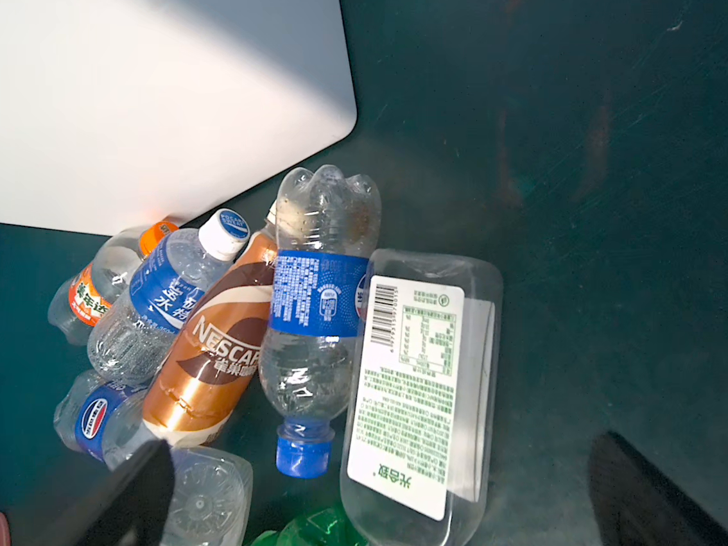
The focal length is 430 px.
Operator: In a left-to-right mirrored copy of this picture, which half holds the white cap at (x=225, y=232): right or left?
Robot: Right
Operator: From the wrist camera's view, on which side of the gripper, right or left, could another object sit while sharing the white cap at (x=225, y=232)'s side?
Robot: Left
